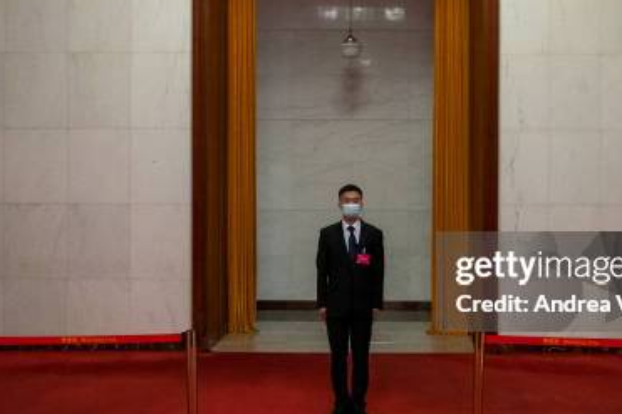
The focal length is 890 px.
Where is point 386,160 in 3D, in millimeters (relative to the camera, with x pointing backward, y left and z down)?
(-12391, -1050, -654)

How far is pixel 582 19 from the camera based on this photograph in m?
9.01

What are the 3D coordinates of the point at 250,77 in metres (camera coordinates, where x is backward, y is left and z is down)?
(-10.55, 0.71, -1.53)

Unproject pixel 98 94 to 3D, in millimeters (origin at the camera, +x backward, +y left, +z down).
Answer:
(-9287, 2200, -1164)

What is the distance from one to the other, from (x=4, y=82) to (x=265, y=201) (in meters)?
4.30

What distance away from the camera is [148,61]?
30.3 ft

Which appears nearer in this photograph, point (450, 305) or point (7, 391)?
point (7, 391)

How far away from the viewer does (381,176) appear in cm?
1240

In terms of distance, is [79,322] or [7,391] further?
[79,322]

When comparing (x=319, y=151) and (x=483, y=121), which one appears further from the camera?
(x=319, y=151)

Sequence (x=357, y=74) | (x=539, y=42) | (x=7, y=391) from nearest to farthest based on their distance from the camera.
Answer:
(x=7, y=391), (x=539, y=42), (x=357, y=74)

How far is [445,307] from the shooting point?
10402 millimetres

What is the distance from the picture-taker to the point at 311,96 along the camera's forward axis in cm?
1247

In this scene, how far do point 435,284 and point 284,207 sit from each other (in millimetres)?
2950

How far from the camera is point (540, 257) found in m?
9.12

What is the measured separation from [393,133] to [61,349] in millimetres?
5362

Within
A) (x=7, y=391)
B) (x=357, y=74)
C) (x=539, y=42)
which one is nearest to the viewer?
(x=7, y=391)

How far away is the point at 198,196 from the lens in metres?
9.22

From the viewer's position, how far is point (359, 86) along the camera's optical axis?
40.7 feet

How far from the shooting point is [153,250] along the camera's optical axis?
932cm

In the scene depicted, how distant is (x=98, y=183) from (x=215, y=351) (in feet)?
6.98

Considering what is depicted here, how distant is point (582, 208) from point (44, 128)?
18.4 feet

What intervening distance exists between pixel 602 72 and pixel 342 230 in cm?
393
